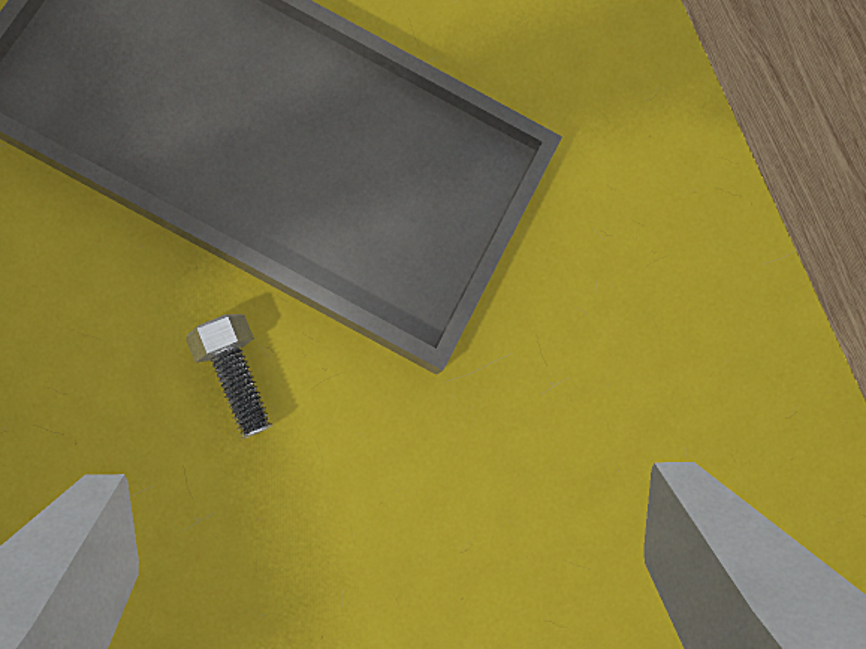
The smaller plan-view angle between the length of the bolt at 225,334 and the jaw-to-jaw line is 68°.
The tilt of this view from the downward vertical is 13°.
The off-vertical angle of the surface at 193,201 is 90°.
